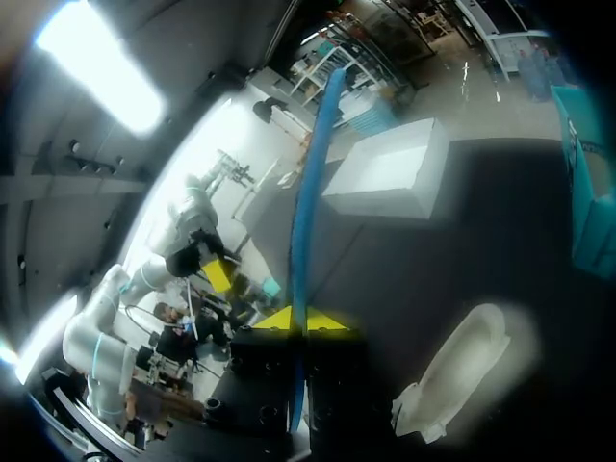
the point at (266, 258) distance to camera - 106.8 cm
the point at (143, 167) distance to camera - 316.7 cm
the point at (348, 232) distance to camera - 63.3 cm
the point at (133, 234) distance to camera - 318.4 cm
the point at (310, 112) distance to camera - 445.5 cm
